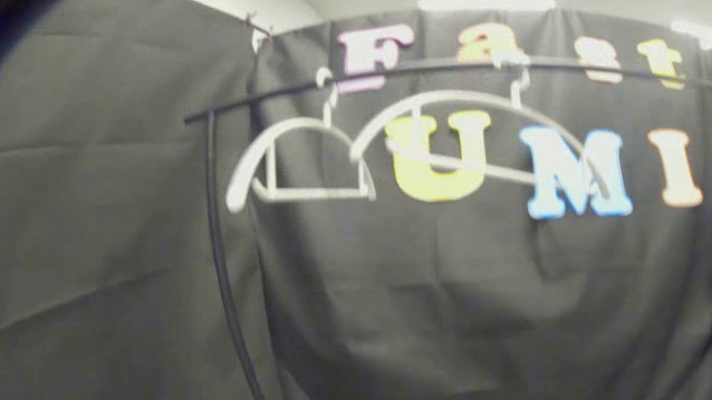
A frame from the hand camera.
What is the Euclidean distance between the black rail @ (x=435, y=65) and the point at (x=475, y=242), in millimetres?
about 681 mm

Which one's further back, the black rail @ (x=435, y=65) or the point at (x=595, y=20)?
the point at (x=595, y=20)

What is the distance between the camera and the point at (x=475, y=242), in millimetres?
about 964 mm

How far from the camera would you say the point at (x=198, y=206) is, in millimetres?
about 1037 mm

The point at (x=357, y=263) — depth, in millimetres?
about 1042 mm

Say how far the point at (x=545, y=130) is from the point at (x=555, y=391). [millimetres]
about 929 mm

